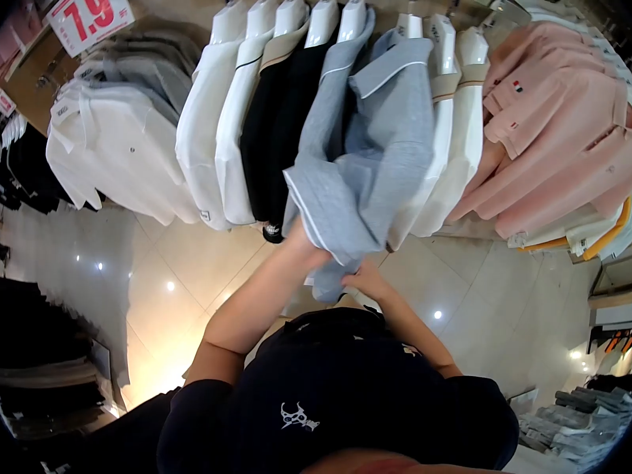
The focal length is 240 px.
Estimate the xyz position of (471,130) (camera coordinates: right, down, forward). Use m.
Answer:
(0.225, -0.151, 0.273)

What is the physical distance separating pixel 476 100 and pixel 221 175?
42.2 cm

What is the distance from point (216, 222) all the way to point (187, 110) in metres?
0.271

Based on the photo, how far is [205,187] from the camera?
0.394 metres

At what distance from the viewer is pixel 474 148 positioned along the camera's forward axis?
0.282m

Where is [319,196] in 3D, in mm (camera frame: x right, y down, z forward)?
(4, -42, 250)

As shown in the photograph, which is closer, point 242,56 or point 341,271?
point 242,56

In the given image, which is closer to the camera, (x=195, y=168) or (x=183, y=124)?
(x=183, y=124)

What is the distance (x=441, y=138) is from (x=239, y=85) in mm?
294

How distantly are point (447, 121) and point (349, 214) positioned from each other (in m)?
0.209

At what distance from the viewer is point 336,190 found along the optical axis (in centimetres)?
24.8

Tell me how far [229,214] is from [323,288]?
249 mm

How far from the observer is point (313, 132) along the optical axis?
290 mm

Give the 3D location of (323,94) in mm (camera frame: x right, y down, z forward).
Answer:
(10, -182, 273)

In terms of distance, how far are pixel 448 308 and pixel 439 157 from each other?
4.461ft

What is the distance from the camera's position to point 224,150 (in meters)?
0.319

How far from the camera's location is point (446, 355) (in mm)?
358

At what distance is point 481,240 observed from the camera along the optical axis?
1.355 metres

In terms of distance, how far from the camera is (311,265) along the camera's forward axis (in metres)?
0.296

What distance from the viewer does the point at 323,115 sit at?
0.916 ft

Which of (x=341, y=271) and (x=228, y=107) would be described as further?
(x=341, y=271)
